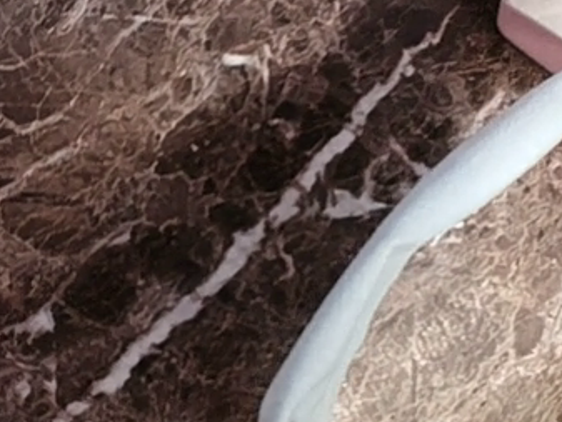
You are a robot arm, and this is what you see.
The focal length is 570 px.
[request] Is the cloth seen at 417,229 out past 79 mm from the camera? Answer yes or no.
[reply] Yes.
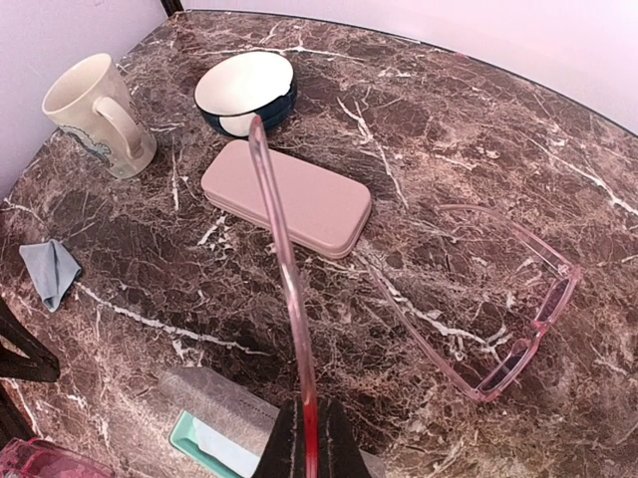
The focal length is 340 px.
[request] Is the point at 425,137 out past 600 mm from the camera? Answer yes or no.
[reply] No.
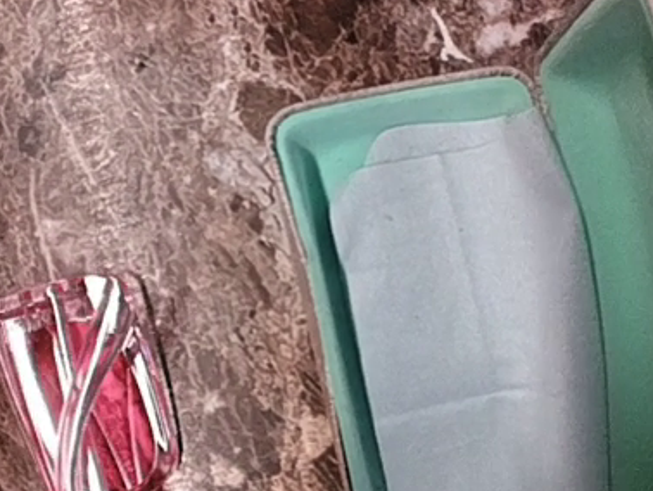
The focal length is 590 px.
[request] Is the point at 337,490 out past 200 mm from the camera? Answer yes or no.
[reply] No.
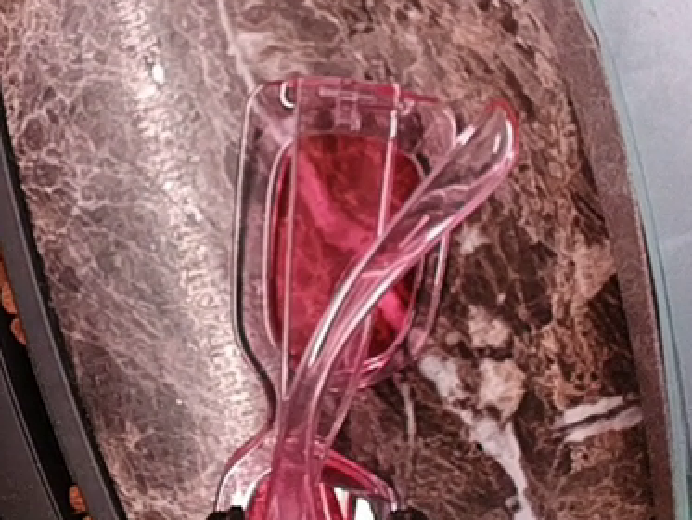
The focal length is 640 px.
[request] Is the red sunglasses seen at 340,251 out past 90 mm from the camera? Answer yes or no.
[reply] Yes.
